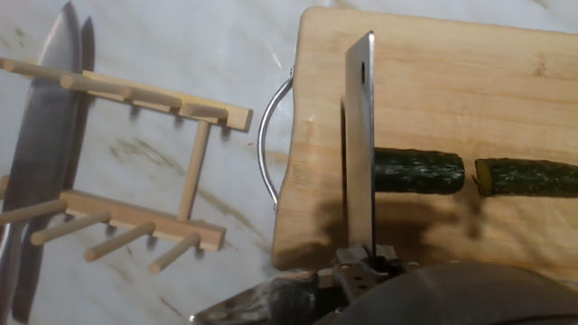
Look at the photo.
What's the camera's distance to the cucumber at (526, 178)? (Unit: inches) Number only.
12.7

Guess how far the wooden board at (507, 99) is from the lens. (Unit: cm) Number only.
34.7

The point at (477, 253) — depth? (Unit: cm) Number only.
35.6

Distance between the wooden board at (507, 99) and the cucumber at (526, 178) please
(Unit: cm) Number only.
7.0

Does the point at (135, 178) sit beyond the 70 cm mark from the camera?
No.

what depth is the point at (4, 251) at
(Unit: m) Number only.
0.354

